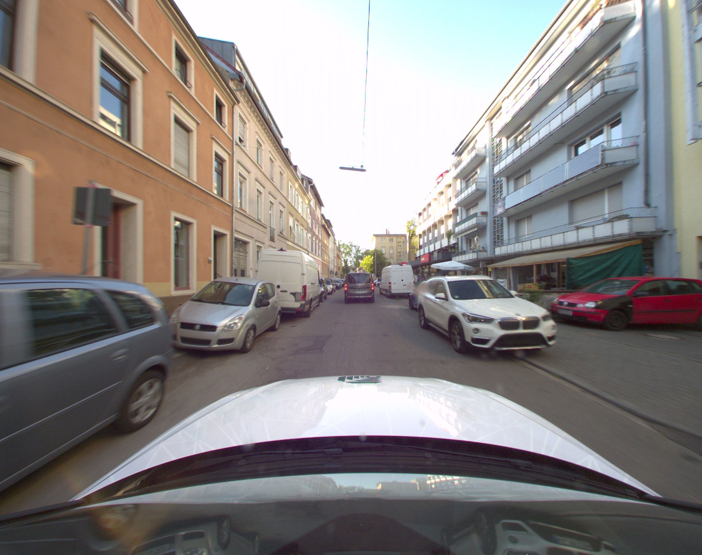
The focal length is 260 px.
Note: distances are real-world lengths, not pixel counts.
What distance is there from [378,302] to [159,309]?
531 inches

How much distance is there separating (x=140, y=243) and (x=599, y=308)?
1286 centimetres

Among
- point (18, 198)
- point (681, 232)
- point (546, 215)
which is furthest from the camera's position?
point (546, 215)

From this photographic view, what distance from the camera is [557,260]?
32.8ft

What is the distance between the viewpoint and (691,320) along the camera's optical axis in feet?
23.2

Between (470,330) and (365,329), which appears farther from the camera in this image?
(365,329)

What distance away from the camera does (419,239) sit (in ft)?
221

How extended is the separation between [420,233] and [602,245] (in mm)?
56629

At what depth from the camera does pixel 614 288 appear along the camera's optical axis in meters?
7.53

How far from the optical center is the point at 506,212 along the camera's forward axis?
56.5ft

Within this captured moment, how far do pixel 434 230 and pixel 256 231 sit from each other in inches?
1804

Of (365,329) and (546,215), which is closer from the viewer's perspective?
(365,329)

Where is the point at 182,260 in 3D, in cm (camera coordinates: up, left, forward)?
(59, 656, 993)

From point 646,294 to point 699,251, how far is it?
3381mm

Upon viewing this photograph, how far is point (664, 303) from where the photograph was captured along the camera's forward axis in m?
7.06

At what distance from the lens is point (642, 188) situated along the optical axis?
976 cm

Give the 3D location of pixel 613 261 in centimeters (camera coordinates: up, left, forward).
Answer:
(49, -909, 926)

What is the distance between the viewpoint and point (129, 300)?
277 centimetres

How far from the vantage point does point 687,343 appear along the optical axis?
5635 millimetres

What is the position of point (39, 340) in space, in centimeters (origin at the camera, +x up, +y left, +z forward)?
(-46, 228, 190)

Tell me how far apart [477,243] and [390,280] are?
990cm

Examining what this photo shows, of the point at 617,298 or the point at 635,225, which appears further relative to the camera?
the point at 635,225

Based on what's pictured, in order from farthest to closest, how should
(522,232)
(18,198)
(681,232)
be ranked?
(522,232) → (681,232) → (18,198)
